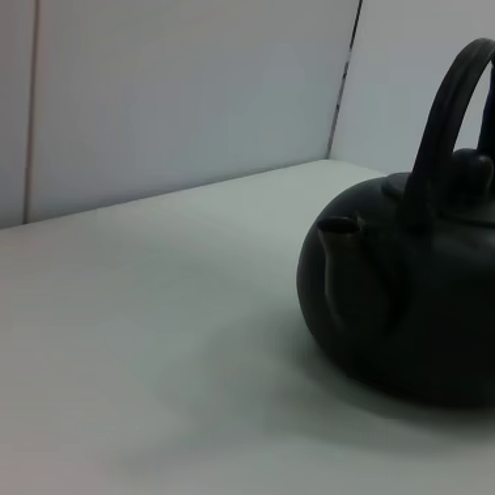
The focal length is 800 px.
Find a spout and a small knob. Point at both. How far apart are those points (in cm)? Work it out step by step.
Spout: at (347, 269), depth ≈ 30.3 cm
Small knob: at (473, 166), depth ≈ 35.1 cm
Difference in the image plane ≈ 7.7 cm
Depth difference = 35.1 - 30.3 = 4.8 cm
Distance = √(difference in the image plane² + depth difference²) = √(7.7² + 4.8²) = 9.1 cm
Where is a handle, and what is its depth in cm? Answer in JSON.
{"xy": [443, 121], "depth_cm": 31.8}
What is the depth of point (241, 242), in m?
0.530
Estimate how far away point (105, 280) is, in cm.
43.4
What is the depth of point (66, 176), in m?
0.509
